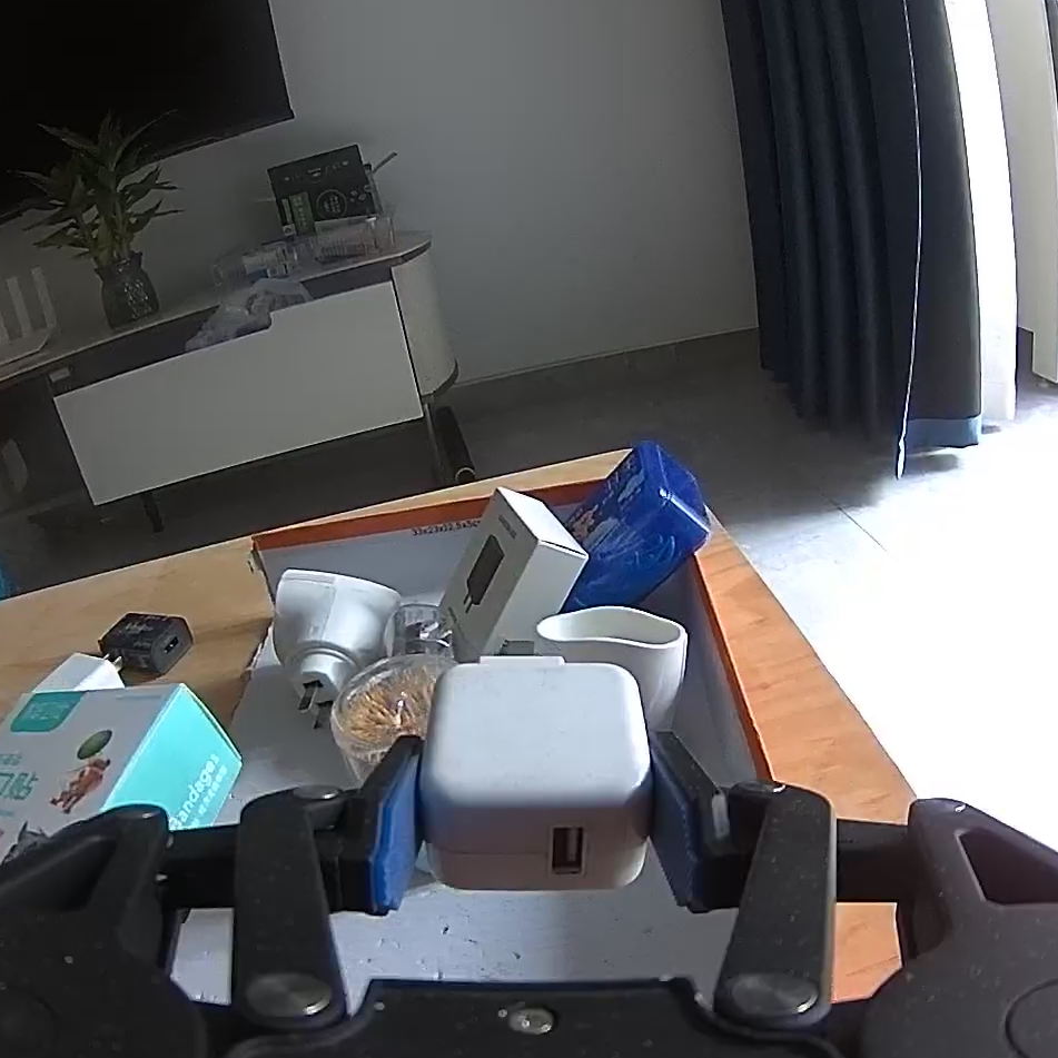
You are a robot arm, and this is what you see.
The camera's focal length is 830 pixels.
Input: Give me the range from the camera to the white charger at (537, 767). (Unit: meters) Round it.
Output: I'd say 0.12 meters.
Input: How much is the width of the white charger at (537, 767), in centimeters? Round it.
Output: roughly 3 centimeters
